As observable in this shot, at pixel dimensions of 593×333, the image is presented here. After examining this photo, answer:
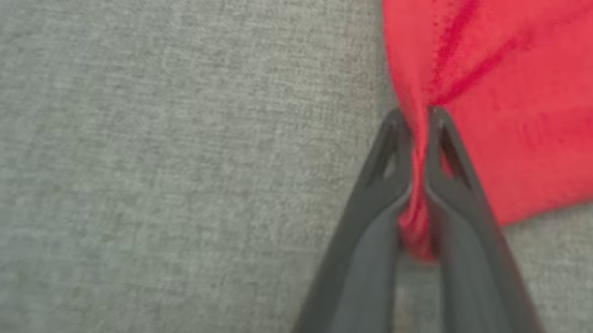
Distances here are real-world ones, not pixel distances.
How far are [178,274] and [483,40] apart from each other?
0.293 feet

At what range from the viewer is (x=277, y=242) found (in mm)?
100

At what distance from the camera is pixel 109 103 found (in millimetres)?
114

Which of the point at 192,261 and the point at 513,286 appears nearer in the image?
the point at 513,286

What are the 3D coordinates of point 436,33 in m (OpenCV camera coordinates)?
(0.035, -0.033, 0.107)

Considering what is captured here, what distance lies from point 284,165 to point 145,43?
48 mm

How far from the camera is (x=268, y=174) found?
0.342ft

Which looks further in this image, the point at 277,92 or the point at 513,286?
the point at 277,92

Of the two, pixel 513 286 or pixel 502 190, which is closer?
pixel 513 286

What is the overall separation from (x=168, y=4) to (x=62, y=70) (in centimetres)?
2.9

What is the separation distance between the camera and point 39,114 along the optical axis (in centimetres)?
11.5

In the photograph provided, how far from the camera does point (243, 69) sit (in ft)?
0.373

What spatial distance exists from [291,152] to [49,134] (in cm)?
5.3

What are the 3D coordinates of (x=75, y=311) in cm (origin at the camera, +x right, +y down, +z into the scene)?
(-4.1, 2.7, 10.1)

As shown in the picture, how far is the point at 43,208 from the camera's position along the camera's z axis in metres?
0.108

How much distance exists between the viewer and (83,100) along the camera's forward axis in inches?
4.54

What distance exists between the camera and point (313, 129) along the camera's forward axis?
10.7cm

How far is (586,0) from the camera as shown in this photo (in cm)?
11.1

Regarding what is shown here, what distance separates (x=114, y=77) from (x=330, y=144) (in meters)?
0.054

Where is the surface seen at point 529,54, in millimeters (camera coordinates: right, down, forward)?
(61, -29, 107)
